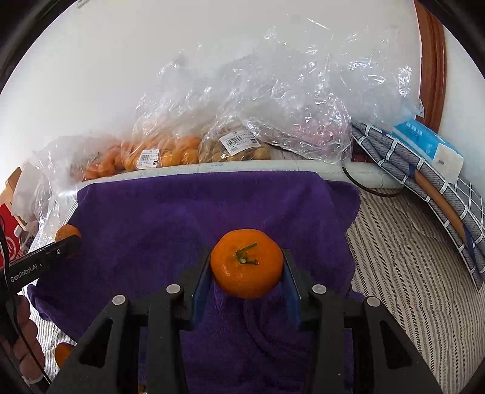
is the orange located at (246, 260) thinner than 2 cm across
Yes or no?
No.
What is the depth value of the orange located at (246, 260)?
9.3 cm, roughly.
